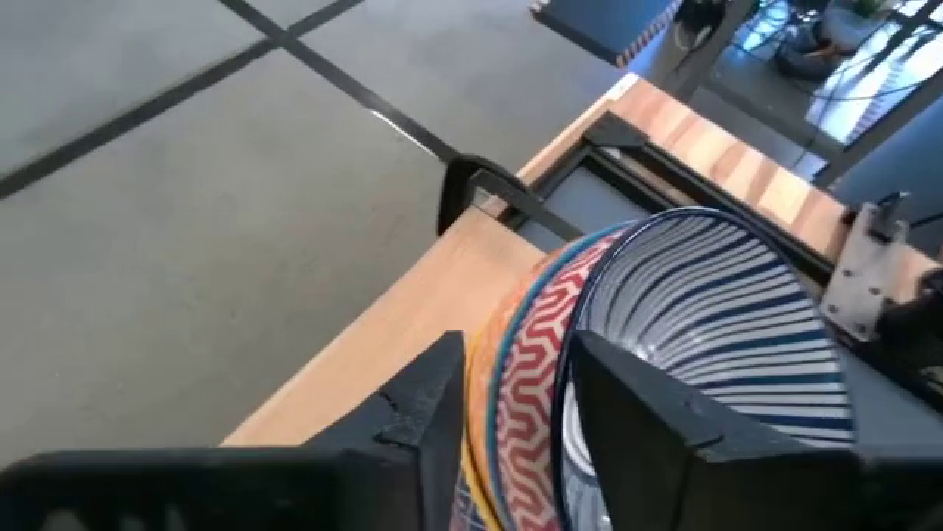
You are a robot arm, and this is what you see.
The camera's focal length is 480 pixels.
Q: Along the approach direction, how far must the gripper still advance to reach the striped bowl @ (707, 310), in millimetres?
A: About 54 millimetres.
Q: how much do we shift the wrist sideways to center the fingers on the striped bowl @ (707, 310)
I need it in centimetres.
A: 7.0 centimetres right.
